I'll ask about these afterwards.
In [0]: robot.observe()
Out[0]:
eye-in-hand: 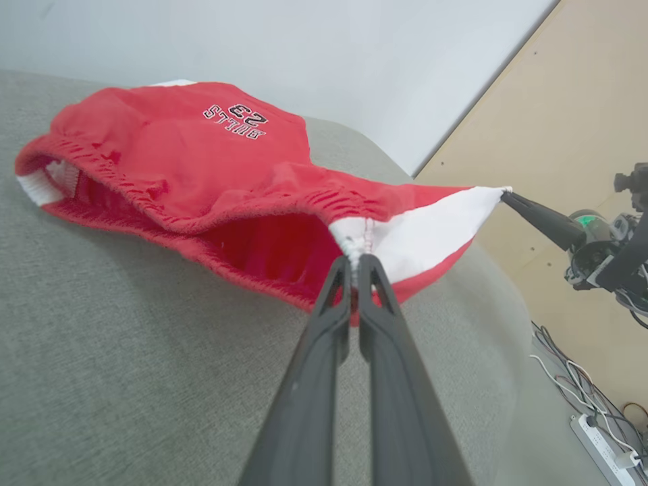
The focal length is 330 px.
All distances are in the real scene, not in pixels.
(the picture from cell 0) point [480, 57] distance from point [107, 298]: 117.5 centimeters
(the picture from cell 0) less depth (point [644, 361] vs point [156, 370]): point [156, 370]
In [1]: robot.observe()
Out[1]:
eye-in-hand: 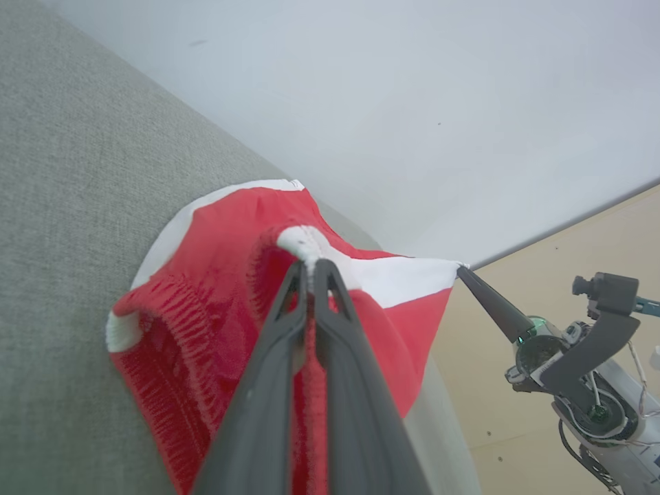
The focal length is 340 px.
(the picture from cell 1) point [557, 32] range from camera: 56.0 centimeters
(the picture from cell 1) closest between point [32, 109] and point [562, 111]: point [32, 109]
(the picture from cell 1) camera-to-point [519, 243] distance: 111.7 centimeters
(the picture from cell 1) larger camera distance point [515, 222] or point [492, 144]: point [515, 222]
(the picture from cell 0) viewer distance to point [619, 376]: 89.3 centimeters
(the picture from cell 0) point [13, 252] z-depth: 16.7 centimeters
